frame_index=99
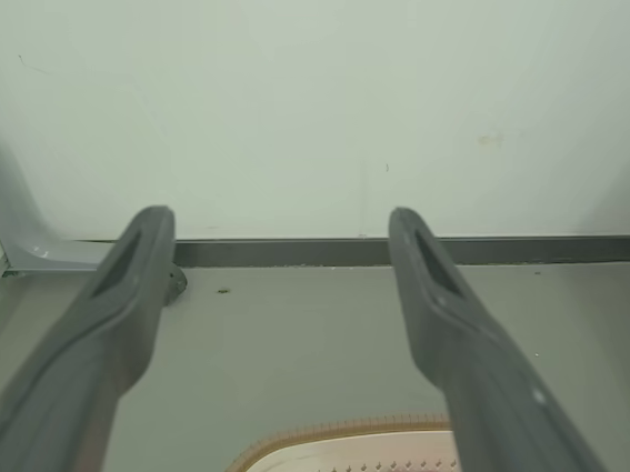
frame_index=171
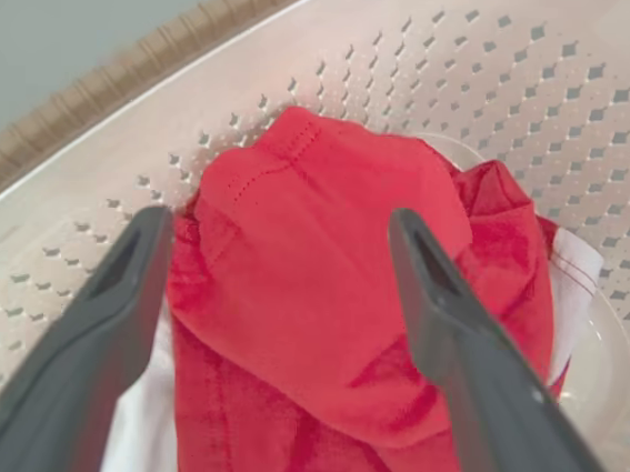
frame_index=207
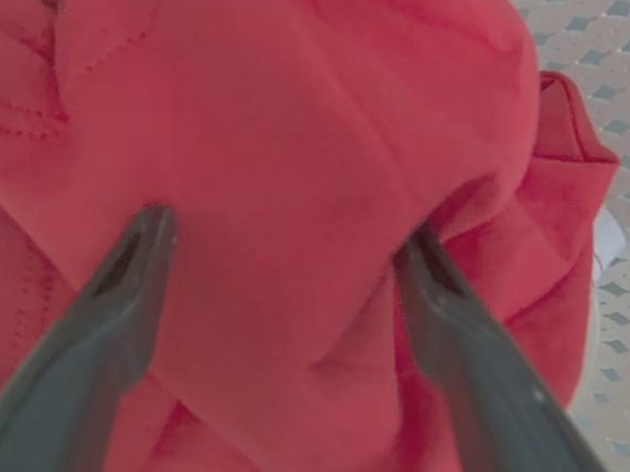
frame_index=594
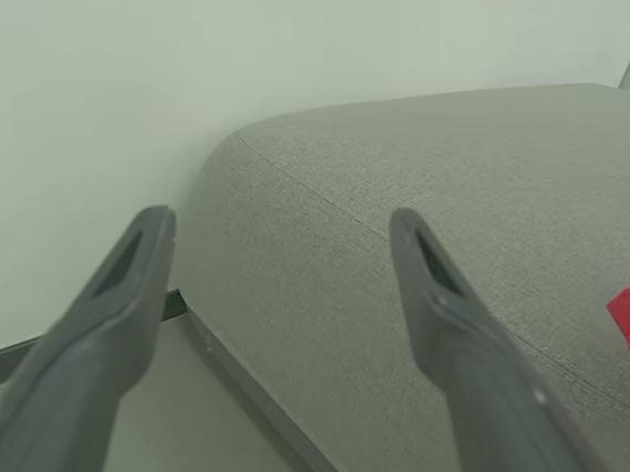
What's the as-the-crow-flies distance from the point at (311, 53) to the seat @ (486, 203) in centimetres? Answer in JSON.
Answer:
{"result_cm": 31.7}
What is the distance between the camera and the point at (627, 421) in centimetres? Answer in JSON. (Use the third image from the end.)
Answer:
{"result_cm": 25.1}
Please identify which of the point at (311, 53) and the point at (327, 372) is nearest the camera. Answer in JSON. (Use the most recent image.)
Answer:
{"result": "point at (327, 372)"}
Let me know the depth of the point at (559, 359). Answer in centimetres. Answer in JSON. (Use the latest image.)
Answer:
{"result_cm": 37.8}
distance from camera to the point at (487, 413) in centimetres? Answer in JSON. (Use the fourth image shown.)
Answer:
{"result_cm": 7.5}
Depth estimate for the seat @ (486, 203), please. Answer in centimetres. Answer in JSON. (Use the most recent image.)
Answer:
{"result_cm": 48.8}
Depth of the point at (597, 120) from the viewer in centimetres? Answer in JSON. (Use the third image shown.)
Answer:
{"result_cm": 16.7}
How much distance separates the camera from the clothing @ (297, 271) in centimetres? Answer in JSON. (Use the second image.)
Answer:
{"result_cm": 17.8}
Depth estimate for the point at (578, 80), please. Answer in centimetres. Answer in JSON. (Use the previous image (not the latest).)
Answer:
{"result_cm": 16.4}
